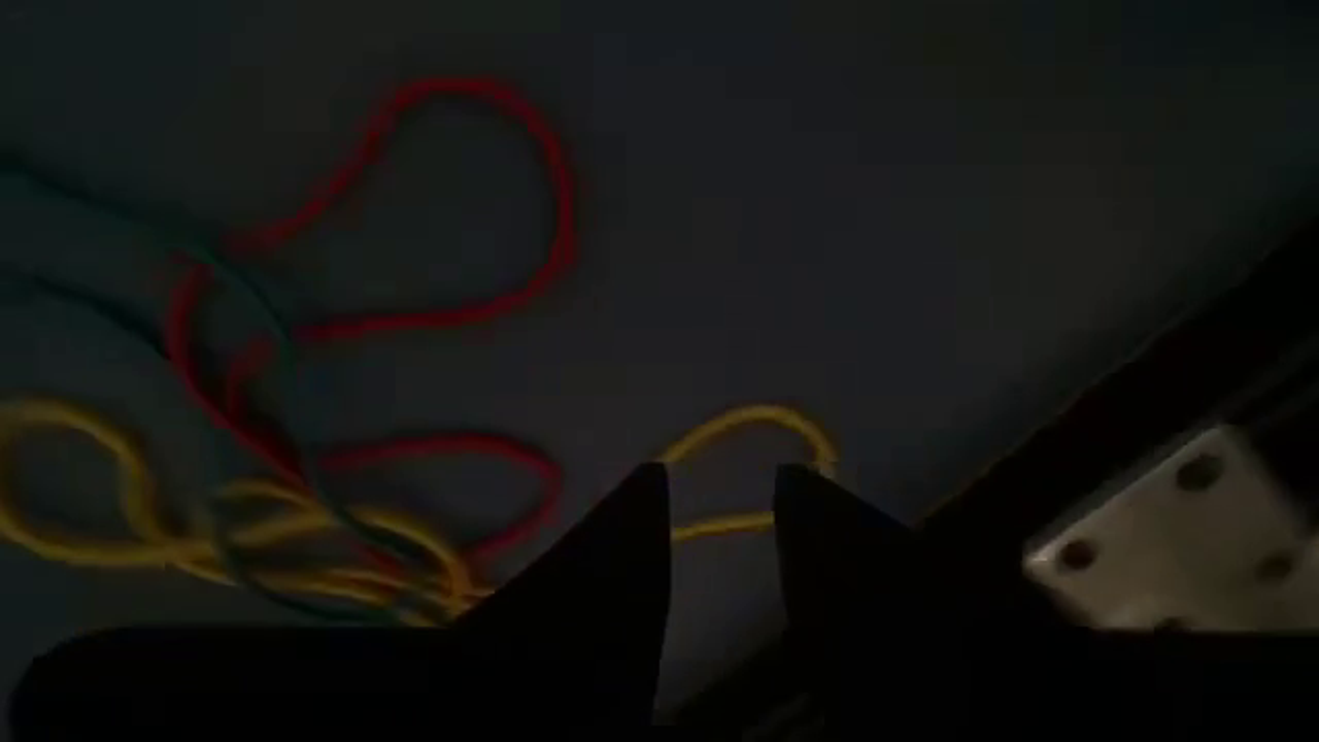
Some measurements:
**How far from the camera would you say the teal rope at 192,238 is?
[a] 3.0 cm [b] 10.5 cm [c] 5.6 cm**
b

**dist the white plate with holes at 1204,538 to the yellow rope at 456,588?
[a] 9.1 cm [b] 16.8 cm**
b

